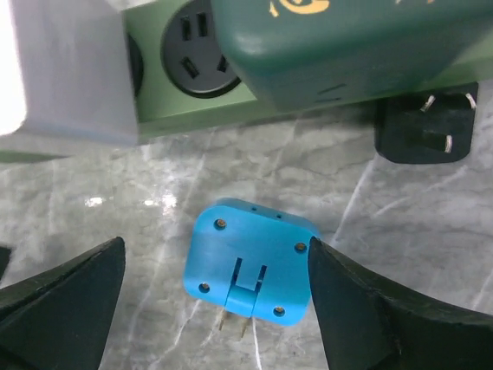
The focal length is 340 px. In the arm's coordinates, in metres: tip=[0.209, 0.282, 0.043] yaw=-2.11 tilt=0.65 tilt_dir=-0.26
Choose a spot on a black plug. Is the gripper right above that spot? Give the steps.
Black plug: at (428, 130)
Spot straight below the gripper: (223, 235)
Offset right in the image ~ 0.085 m
Offset up in the image ~ 0.050 m
Image right, in the arm's axes = (cos(yaw), sin(yaw)) = (cos(-2.11), sin(-2.11)) = (-0.513, -0.858)
Image up, in the arm's axes = (-sin(yaw), cos(yaw)) = (0.858, -0.513)
Move = offset right * image right + offset up * image up = 0.085 * (-0.513, -0.858) + 0.050 * (0.858, -0.513) = (-0.001, -0.099) m
Target = tip + move = (0.209, 0.282) + (-0.001, -0.099) = (0.208, 0.183) m
Length of the move = sqrt((-0.001)**2 + (-0.099)**2) = 0.099 m
Lined up (within 0.02 m)? 0.099 >= 0.02, so no
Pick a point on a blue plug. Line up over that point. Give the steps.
Blue plug: at (250, 272)
Spot straight below the gripper: (223, 235)
Offset right in the image ~ 0.014 m
Offset up in the image ~ -0.019 m
Image right, in the arm's axes = (cos(yaw), sin(yaw)) = (cos(-2.11), sin(-2.11)) = (-0.513, -0.858)
Image up, in the arm's axes = (-sin(yaw), cos(yaw)) = (0.858, -0.513)
Move = offset right * image right + offset up * image up = 0.014 * (-0.513, -0.858) + (-0.019) * (0.858, -0.513) = (-0.023, -0.002) m
Target = tip + move = (0.209, 0.282) + (-0.023, -0.002) = (0.186, 0.280) m
Length of the move = sqrt((-0.023)**2 + (-0.002)**2) = 0.023 m
Lined up already (within 0.02 m)? 0.023 >= 0.02, so no
